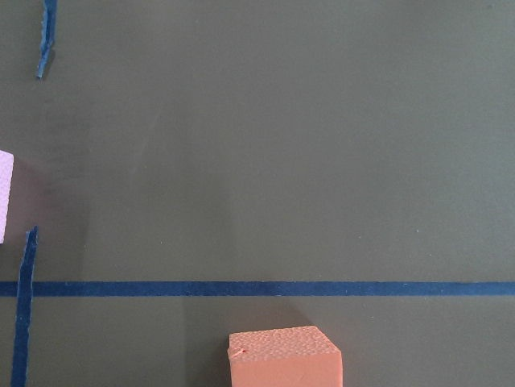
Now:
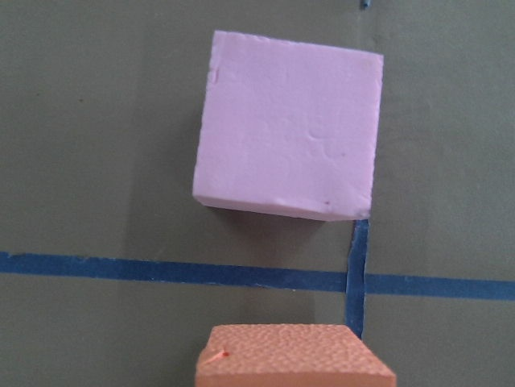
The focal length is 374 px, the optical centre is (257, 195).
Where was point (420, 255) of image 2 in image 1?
[77, 265]
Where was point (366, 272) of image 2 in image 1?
[34, 280]
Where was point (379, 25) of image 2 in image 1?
[52, 92]
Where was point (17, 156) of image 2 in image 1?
out of view
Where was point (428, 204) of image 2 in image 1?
[85, 226]
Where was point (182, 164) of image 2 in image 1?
out of view
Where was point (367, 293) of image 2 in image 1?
[33, 296]
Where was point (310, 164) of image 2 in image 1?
out of view
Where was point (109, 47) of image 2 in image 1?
out of view
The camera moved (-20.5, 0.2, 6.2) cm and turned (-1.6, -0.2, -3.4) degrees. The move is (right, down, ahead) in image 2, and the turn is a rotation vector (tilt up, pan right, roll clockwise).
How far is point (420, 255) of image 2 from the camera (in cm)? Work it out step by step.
In image 1: (77, 265)
Lens distortion: small
With the camera's turn undone = (77, 265) rotated by (1.6, 0.2, 3.4) degrees = (76, 243)
Parallax in x = 76 − 420 = -344 px
Pixels from centre = 76 − 257 = -181 px
Depth = (focal length × move right − pixels from centre × move ahead) ÷ parallax = (374 × (-20.5) − (-181) × 6.2) ÷ (-344) = (-7667 − (-1122.2)) ÷ (-344) = -6544.8 ÷ (-344) = 19.0 cm
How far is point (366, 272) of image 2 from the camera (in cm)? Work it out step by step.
In image 1: (34, 280)
Lens distortion: small
With the camera's turn undone = (34, 280) rotated by (1.6, 0.2, 3.4) degrees = (33, 256)
Parallax in x = 33 − 366 = -333 px
Pixels from centre = 33 − 257 = -224 px
Depth = (focal length × move right − pixels from centre × move ahead) ÷ parallax = (374 × (-20.5) − (-224) × 6.2) ÷ (-333) = (-7667 − (-1388.8)) ÷ (-333) = -6278.2 ÷ (-333) = 18.9 cm
